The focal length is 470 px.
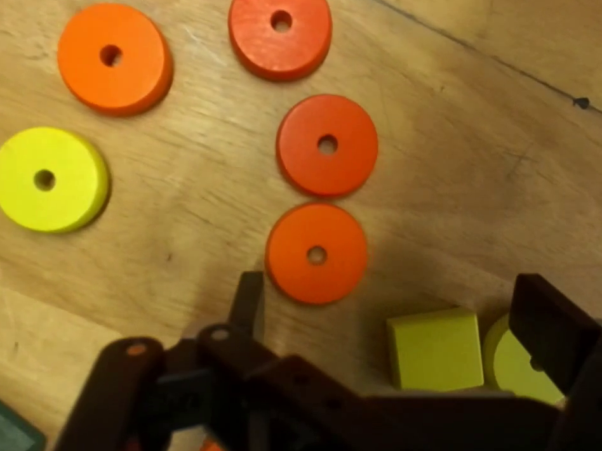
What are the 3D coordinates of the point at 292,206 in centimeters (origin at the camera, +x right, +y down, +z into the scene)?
(-0.3, -0.7, 17.4)

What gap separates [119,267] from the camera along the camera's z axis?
0.171 meters

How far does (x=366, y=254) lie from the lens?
167 millimetres

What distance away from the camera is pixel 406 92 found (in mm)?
176

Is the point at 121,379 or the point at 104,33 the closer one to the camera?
the point at 121,379

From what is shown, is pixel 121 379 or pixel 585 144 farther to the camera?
pixel 585 144

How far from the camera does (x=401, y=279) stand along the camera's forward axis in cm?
17.9

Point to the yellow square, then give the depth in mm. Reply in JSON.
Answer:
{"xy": [435, 349], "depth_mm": 166}

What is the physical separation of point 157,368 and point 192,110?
100 millimetres

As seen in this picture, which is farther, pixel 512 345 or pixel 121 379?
pixel 512 345

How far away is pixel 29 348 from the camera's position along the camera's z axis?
0.555ft

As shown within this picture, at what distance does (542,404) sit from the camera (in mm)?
93

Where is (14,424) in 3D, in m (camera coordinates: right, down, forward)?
(-0.100, 0.070, 0.163)

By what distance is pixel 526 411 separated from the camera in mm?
91

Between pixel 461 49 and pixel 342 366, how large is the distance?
0.129m

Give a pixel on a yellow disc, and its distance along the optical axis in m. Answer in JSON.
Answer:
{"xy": [521, 364], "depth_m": 0.173}

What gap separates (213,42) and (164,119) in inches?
1.30

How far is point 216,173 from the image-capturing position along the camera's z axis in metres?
0.172

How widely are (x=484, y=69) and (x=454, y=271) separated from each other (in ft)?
0.256

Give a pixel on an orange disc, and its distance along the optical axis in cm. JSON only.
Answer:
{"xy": [317, 254], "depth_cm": 17.0}
